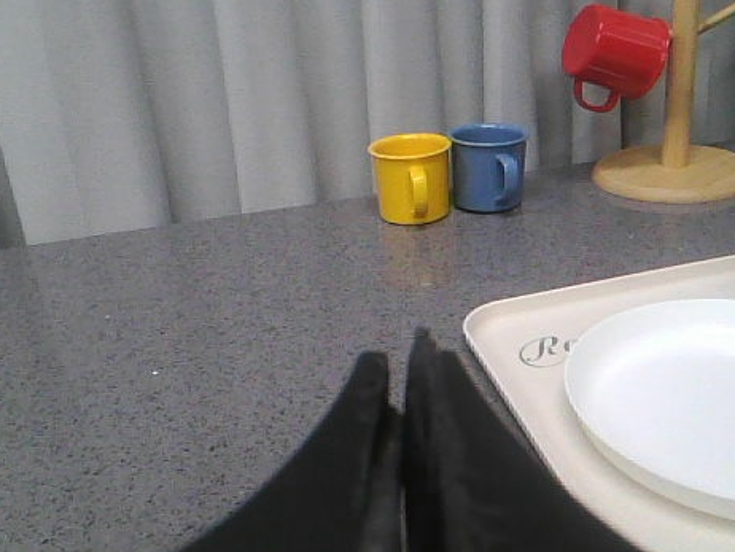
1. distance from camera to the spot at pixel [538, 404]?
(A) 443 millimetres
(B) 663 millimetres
(A) 443 millimetres
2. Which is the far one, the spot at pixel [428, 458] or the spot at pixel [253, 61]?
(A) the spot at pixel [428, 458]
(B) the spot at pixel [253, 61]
(B) the spot at pixel [253, 61]
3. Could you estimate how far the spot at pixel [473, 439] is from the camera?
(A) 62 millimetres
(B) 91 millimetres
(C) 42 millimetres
(B) 91 millimetres
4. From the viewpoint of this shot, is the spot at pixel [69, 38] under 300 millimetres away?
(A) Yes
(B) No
(B) No
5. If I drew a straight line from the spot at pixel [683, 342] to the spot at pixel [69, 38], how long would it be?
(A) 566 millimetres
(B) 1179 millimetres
(A) 566 millimetres
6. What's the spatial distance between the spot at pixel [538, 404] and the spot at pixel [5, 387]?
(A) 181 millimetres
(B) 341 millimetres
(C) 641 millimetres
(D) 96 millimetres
(B) 341 millimetres
